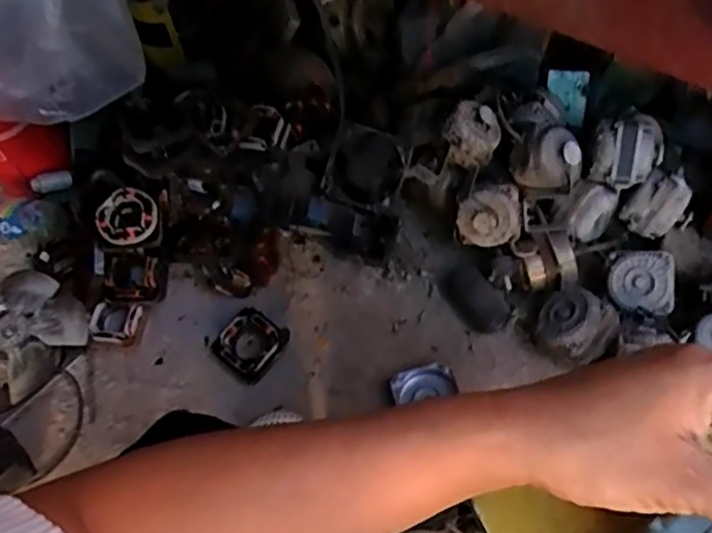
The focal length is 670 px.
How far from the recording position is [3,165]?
100.6 cm

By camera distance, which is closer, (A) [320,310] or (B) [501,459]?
(B) [501,459]

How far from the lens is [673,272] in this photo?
85.2 centimetres

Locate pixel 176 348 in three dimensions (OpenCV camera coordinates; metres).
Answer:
(-0.248, 0.115, 0.933)

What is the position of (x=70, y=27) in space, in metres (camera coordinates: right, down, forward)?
(-0.215, -0.180, 0.505)

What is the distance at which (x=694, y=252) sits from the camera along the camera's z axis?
2.956 feet

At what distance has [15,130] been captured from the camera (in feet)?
3.096

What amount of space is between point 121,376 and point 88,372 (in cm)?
4.4

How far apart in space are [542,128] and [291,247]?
0.377 m

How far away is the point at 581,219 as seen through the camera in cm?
90.3

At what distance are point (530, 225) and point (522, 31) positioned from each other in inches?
11.44

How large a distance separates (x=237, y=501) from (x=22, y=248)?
84.9 centimetres

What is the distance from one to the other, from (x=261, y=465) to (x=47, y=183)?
34.67 inches

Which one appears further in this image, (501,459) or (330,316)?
(330,316)

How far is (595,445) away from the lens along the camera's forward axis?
0.265m

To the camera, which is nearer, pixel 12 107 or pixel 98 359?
pixel 12 107

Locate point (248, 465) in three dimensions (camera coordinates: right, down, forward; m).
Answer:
(-0.047, 0.086, 0.292)

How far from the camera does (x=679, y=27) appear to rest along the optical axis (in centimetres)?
37.5

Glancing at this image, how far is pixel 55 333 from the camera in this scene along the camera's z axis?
86.4 cm

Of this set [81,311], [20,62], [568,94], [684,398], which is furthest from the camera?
[568,94]

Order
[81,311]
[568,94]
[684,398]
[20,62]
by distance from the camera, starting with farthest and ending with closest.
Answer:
[568,94]
[81,311]
[20,62]
[684,398]

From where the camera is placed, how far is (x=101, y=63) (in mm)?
569

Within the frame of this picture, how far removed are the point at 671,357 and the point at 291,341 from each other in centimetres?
69.5
